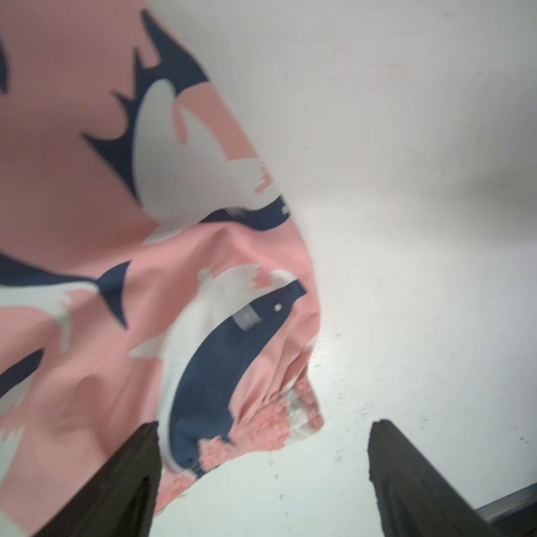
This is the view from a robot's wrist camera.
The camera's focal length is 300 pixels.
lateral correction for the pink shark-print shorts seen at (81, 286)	left
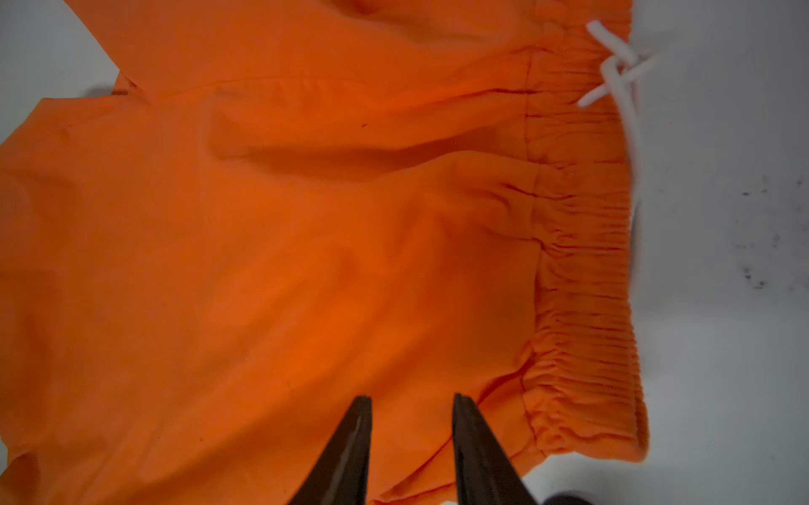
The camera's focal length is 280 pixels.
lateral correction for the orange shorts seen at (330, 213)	left
